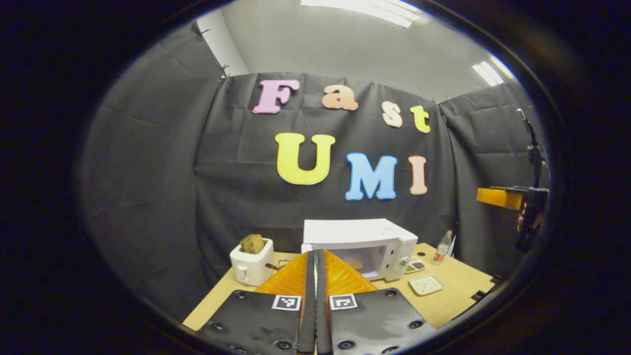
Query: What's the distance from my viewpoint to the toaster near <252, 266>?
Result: The camera is 43.9 cm from the toaster near <252, 266>.
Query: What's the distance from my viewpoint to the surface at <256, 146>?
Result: The camera is 84.0 cm from the surface at <256, 146>.
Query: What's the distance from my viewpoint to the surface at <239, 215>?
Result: The camera is 78.6 cm from the surface at <239, 215>.
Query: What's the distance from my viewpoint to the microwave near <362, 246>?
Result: The camera is 48.1 cm from the microwave near <362, 246>.
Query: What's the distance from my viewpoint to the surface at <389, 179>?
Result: The camera is 93.5 cm from the surface at <389, 179>.
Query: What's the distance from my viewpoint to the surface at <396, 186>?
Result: The camera is 94.2 cm from the surface at <396, 186>.
